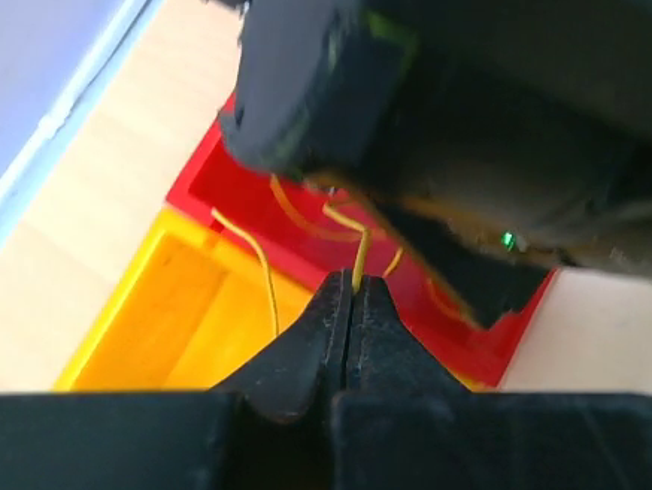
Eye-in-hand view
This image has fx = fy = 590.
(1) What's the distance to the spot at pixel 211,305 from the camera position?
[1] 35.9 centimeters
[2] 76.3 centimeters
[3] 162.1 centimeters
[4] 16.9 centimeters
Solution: [1] 35.9 centimeters
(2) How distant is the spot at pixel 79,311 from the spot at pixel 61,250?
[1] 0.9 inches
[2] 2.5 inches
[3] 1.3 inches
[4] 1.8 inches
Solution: [4] 1.8 inches
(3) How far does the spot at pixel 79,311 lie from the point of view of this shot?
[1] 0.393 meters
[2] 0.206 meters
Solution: [1] 0.393 meters
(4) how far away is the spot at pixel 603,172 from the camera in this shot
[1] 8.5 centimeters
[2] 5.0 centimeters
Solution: [1] 8.5 centimeters
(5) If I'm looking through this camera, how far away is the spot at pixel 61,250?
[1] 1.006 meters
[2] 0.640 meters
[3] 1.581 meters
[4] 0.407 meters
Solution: [4] 0.407 meters
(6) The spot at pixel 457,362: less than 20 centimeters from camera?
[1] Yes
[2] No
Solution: [2] No
